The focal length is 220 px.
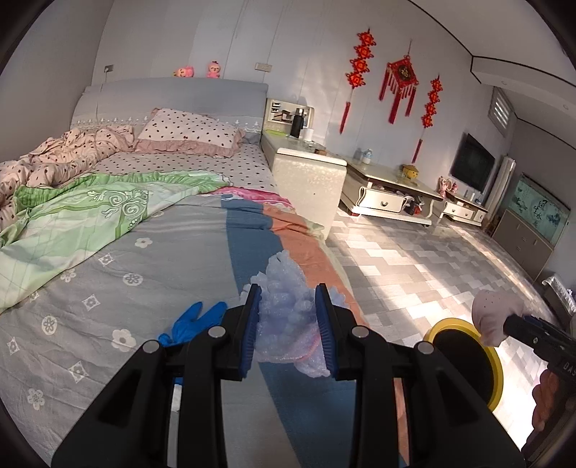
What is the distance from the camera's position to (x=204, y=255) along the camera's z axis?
1.566ft

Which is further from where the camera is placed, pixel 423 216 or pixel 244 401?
pixel 423 216

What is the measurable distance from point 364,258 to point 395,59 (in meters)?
2.388

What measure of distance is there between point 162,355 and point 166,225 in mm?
562

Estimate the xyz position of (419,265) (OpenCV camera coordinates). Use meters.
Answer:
(1.097, 0.264, 1.624)

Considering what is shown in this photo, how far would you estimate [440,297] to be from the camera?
1307mm

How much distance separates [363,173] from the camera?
6.224 ft

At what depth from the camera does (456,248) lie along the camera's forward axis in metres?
2.152

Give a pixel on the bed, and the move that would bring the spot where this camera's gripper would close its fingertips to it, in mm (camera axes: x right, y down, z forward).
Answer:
(151, 259), offset (-308, 24, 297)

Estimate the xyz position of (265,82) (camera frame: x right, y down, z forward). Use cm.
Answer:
(-22.9, -149.8, 181.0)

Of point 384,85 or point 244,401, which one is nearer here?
point 244,401

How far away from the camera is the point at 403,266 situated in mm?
1557

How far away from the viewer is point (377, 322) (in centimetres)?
104.0

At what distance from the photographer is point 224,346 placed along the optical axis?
73 mm

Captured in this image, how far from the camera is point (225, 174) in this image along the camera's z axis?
1.078 meters

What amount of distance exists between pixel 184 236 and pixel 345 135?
229.2cm

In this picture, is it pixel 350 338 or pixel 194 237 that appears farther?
pixel 194 237

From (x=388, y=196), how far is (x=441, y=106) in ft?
6.171
